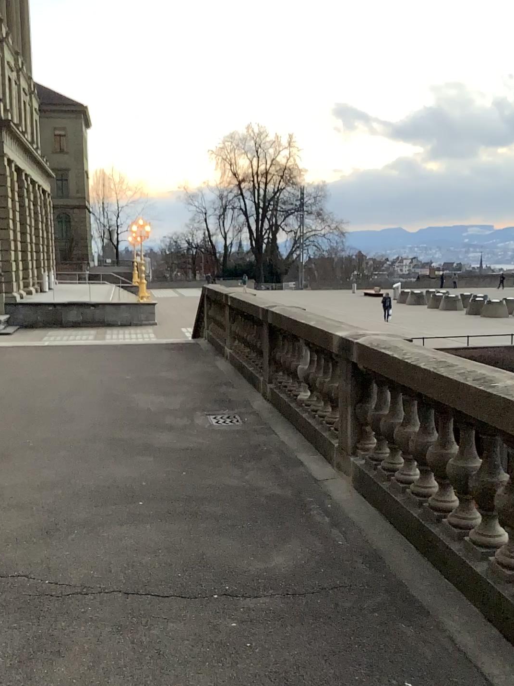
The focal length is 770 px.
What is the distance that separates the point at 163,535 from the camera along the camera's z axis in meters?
4.35

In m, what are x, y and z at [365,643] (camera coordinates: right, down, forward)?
(0.46, 1.28, 3.23)

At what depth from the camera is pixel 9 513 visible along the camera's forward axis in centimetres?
459

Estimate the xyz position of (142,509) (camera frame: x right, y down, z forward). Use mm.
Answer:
(-717, 1046, 4751)

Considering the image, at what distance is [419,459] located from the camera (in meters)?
4.57

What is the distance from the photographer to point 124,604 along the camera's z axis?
3466 millimetres

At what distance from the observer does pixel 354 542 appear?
173 inches

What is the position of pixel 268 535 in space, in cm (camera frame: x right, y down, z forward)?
(7, 112, 443)

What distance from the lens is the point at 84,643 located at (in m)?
3.10

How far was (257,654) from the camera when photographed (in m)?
3.09

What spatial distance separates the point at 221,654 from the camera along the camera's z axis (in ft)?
10.1

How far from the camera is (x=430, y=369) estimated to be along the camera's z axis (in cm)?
400
